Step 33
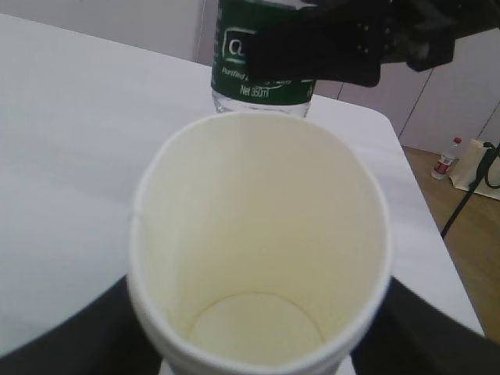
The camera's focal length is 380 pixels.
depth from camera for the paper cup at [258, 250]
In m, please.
Relative to the camera, the paper cup at [258, 250] sits at a depth of 0.14m.
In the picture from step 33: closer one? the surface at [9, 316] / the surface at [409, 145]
Of the surface at [9, 316] and the surface at [409, 145], the camera is closer to the surface at [9, 316].
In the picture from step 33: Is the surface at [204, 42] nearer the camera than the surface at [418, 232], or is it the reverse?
Comparing the surface at [204, 42] and the surface at [418, 232], the smaller distance from the camera belongs to the surface at [418, 232].
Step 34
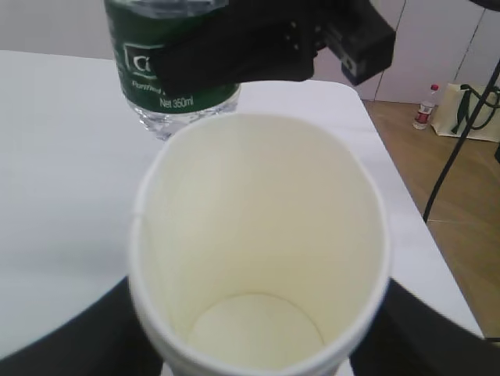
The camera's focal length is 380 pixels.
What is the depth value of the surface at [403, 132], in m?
Measured from the camera, the surface at [403, 132] is 2.03m away.
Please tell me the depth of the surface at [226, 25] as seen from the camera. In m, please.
The surface at [226, 25] appears at a camera distance of 0.15m.
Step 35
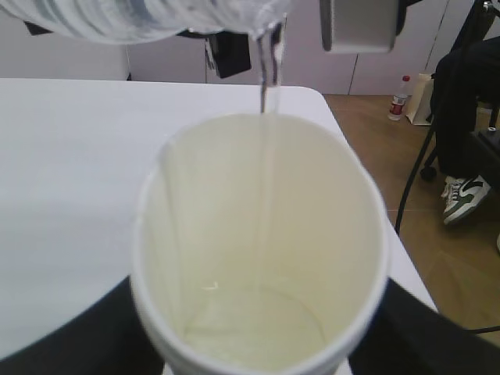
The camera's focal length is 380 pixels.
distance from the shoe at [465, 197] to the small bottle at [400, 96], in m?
The shoe at [465, 197] and the small bottle at [400, 96] sit about 0.91m from each other.
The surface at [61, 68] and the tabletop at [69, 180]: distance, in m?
Measured in 3D, the distance from the surface at [61, 68] to the tabletop at [69, 180] is 0.96m.
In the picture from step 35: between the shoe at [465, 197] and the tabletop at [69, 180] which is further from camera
Depth comparison of the shoe at [465, 197] and the tabletop at [69, 180]: the farther is the shoe.
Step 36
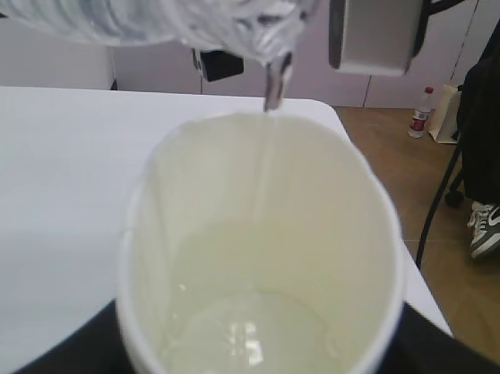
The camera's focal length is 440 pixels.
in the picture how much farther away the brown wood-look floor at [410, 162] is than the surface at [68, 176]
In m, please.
Relative to the camera, the brown wood-look floor at [410, 162] is deeper than the surface at [68, 176] by 1.56m.
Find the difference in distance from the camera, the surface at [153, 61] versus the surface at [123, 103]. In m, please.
The distance from the camera to the surface at [153, 61] minus the distance to the surface at [123, 103] comes out to 1.54m.
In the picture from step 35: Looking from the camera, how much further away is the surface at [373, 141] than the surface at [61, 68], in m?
From the viewpoint, the surface at [373, 141] is farther than the surface at [61, 68] by approximately 0.77m.
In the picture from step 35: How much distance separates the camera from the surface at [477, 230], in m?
The surface at [477, 230] is at a depth of 1.42m.
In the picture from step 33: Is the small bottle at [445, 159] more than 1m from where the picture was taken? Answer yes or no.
yes
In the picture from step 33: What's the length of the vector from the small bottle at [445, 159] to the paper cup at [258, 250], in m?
Between the small bottle at [445, 159] and the paper cup at [258, 250], the distance is 2.26m.
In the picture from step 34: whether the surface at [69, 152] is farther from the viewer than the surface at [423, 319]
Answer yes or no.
yes
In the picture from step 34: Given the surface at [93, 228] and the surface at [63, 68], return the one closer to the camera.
Of the two, the surface at [93, 228] and the surface at [63, 68], the one nearest the camera is the surface at [93, 228].
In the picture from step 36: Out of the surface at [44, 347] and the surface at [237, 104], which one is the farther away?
Depth comparison of the surface at [44, 347] and the surface at [237, 104]: the farther is the surface at [237, 104].
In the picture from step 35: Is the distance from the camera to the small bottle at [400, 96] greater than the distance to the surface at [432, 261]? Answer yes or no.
yes
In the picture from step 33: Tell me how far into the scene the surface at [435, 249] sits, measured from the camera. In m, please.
The depth of the surface at [435, 249] is 0.31m.
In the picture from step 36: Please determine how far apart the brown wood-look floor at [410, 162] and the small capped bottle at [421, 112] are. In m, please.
The distance separating the brown wood-look floor at [410, 162] and the small capped bottle at [421, 112] is roughly 0.40m.
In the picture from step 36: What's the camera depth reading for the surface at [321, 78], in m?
The surface at [321, 78] has a depth from the camera of 2.23m.
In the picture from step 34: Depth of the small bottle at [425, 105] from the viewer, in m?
The range from the camera to the small bottle at [425, 105] is 2.10m.
